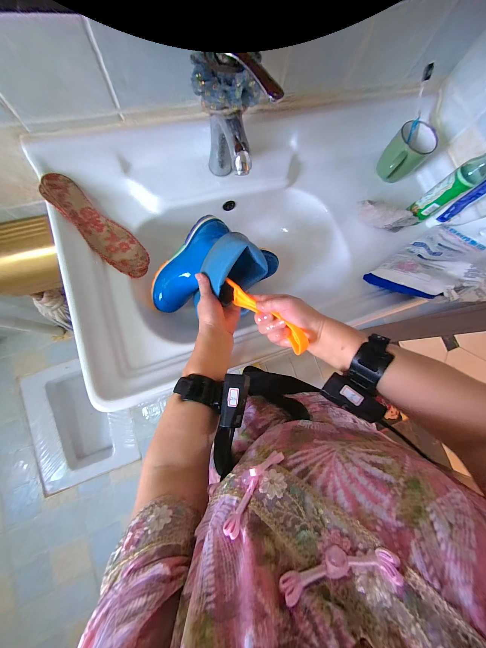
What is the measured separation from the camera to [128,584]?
155mm

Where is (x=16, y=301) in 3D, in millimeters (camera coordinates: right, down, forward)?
(-825, -83, 781)

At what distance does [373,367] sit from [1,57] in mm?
620

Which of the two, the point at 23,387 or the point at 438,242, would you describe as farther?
the point at 23,387

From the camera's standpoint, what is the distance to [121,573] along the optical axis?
0.17 metres

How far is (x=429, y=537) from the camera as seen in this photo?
0.13 m

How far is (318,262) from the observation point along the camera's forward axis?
51.6cm

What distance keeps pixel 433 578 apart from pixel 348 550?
0.141 ft

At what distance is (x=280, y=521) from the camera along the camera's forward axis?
0.509 ft

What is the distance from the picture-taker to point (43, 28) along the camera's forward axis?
269 millimetres

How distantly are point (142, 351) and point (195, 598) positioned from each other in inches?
13.59

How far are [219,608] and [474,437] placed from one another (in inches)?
9.88

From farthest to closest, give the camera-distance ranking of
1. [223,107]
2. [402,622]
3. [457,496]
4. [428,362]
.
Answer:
1. [223,107]
2. [428,362]
3. [457,496]
4. [402,622]

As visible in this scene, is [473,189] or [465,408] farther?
[473,189]

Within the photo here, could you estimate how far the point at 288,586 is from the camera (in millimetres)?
131

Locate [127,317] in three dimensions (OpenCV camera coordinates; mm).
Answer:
(-220, -13, 407)

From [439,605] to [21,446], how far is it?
4.989 feet

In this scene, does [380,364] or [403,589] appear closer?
[403,589]

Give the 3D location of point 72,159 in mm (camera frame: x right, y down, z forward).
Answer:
(-312, -301, 392)

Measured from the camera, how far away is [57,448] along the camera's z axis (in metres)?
1.03

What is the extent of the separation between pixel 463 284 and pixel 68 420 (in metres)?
1.57

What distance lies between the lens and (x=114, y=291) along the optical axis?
1.343 feet

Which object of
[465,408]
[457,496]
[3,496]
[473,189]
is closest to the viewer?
[457,496]
